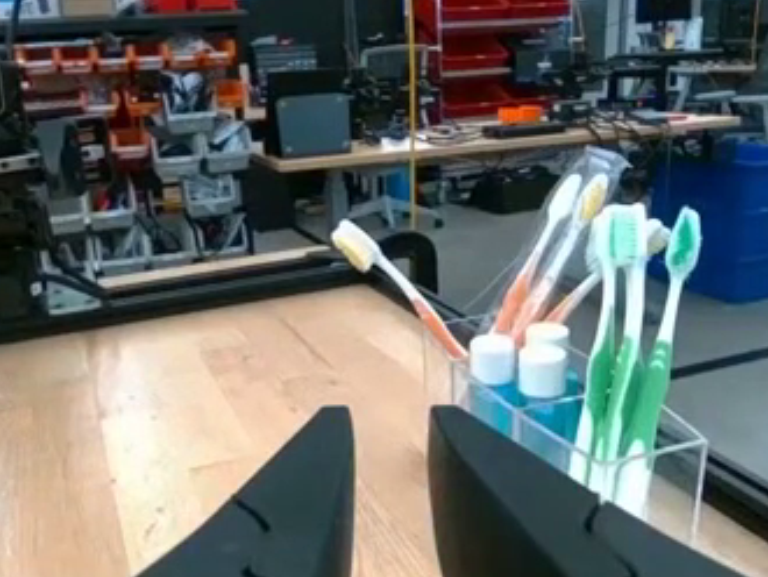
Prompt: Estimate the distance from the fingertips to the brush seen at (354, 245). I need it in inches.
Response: 13.9 in

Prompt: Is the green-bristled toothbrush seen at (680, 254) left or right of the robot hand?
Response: right

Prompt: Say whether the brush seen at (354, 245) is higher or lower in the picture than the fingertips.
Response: higher

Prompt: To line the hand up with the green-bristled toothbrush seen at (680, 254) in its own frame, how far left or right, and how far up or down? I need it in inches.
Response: right by 6.7 in / down by 2.0 in

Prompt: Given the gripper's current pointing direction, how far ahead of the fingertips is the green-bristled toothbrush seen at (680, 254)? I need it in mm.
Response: 256 mm

